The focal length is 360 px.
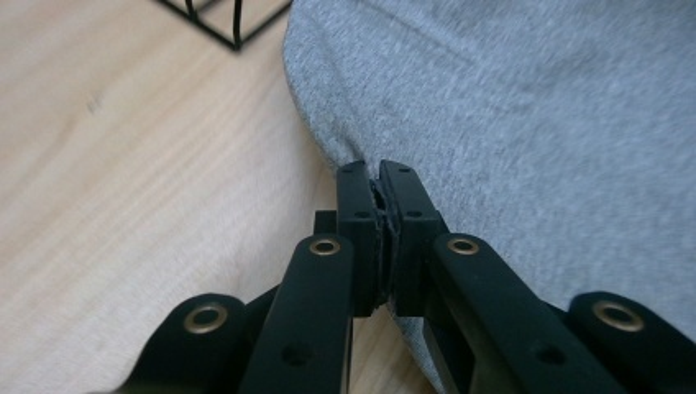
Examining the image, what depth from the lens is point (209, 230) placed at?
14.1cm

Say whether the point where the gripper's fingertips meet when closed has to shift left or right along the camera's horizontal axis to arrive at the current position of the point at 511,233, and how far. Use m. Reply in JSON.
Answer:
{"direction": "right", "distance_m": 0.052}

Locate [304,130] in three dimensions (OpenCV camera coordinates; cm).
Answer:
(-2.0, -3.0, 16.2)

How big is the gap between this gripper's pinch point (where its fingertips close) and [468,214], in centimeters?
4.1

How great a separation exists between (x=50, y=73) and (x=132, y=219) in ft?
0.305

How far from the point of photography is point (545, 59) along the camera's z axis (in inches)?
6.75

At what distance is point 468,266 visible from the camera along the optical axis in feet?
0.225

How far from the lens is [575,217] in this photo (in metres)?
0.140

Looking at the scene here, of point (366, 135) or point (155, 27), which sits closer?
point (366, 135)

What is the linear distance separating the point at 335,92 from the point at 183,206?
77mm

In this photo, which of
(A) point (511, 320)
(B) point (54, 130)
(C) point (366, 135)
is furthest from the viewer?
(B) point (54, 130)

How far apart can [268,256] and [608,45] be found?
0.625 ft

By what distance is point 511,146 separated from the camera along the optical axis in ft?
0.508

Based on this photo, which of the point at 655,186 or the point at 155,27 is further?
the point at 155,27

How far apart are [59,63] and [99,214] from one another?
0.088m

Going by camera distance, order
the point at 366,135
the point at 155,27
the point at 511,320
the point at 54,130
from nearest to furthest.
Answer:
the point at 511,320 → the point at 366,135 → the point at 54,130 → the point at 155,27

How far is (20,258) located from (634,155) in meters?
0.259

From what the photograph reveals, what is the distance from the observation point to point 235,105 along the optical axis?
6.54 inches

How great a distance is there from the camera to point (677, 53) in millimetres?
173

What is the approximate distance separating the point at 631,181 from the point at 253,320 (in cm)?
16.9

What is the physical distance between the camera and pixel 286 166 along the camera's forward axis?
0.506 ft

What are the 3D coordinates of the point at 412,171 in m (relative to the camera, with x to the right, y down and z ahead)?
(0.019, -0.008, 0.107)

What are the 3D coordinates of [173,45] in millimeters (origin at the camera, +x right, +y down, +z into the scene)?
(-89, -77, 180)

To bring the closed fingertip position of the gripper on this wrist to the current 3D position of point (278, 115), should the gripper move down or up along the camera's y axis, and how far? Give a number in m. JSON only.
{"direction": "up", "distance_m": 0.045}

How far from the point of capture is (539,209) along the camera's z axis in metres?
0.140

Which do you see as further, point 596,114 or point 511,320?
point 596,114

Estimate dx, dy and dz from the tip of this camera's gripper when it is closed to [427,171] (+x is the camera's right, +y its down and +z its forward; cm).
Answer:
(2.2, -1.8, 2.6)
